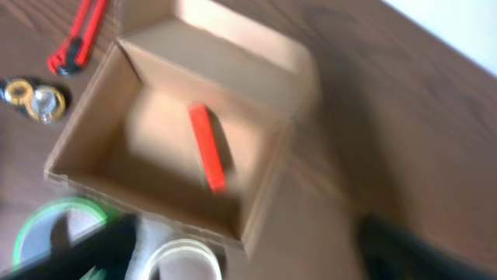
Turned upside down by a half turn, would the image show the red cutter at (67, 61) in its right half?
yes
Which edge of the image, right or left, should be trimmed inward to remove the red cutter at (67, 61) while keeping the orange-red bar at (199, 113)?
left
